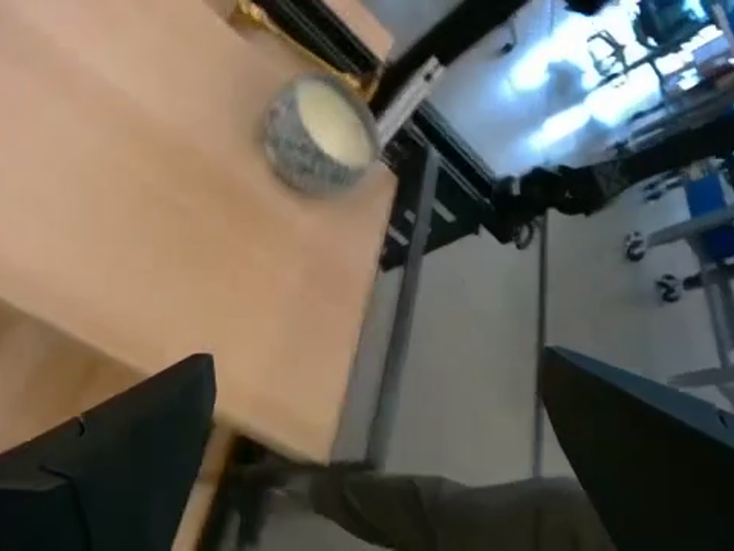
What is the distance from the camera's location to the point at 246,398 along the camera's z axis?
20.9cm

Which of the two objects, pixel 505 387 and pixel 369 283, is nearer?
pixel 369 283

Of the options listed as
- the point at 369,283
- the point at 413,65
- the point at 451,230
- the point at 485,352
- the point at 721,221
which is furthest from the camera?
the point at 721,221

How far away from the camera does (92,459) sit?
6.0cm

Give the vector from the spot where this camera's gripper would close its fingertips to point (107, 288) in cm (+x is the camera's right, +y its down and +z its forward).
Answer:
(-10.1, -1.5, 7.2)

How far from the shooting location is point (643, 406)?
0.080m

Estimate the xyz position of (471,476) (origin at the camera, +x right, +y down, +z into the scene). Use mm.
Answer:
(375, 729, 1815)

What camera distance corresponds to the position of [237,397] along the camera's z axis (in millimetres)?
206

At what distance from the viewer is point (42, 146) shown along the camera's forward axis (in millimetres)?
181

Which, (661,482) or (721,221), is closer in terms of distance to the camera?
(661,482)

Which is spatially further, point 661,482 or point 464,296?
point 464,296

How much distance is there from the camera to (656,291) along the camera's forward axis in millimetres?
3874

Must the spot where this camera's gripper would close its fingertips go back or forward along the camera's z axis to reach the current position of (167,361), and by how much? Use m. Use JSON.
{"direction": "forward", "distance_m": 0.079}

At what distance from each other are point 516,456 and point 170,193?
2.102m

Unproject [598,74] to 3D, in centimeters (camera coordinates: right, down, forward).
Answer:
(195.4, -170.7, 435.8)

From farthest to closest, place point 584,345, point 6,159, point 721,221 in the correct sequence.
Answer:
point 721,221 > point 584,345 > point 6,159

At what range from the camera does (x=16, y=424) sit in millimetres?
263

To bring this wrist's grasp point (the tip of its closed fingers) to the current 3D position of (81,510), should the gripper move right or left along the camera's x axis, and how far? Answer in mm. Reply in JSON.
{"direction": "left", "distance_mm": 36}

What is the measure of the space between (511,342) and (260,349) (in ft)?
7.227

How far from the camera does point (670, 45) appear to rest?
4.095 m

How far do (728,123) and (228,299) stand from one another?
0.566 m

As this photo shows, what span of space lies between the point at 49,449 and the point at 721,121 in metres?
0.661

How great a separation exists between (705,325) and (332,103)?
397.0 cm

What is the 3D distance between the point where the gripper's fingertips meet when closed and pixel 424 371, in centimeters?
174.4

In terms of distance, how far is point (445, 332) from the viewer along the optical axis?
197.2 cm

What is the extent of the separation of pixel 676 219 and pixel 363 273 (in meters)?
4.374

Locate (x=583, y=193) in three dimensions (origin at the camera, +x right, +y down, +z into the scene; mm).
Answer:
(265, -101, 632)
